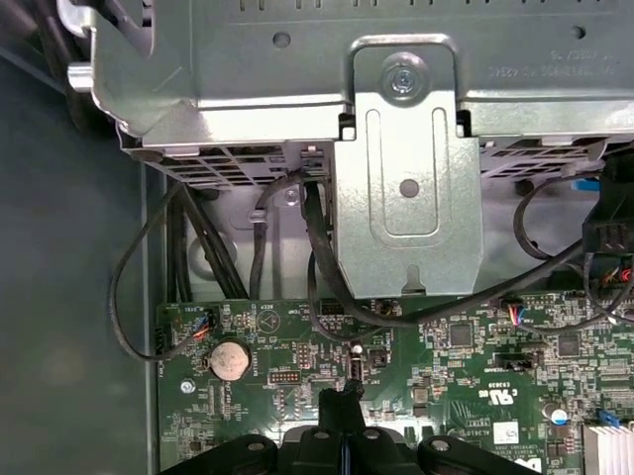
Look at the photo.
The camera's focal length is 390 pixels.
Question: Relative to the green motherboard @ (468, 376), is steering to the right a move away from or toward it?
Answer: toward

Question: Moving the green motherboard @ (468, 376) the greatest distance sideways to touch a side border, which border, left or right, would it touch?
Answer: left

